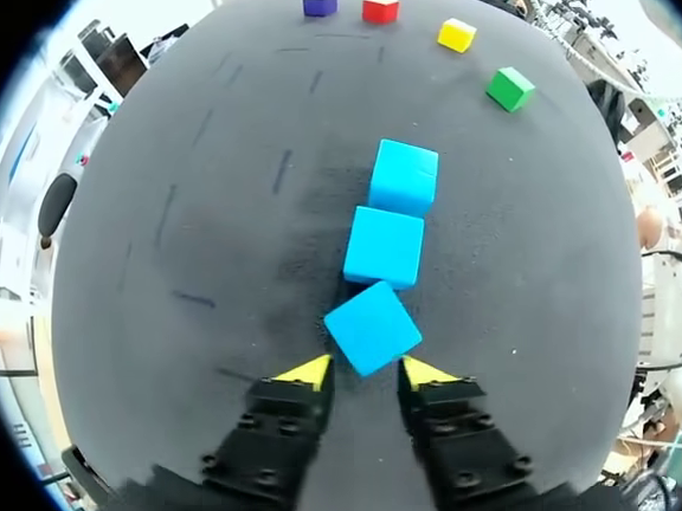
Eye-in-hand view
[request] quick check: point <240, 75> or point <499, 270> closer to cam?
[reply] point <499, 270>
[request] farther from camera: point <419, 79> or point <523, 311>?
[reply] point <419, 79>
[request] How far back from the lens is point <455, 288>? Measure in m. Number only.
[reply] 0.127
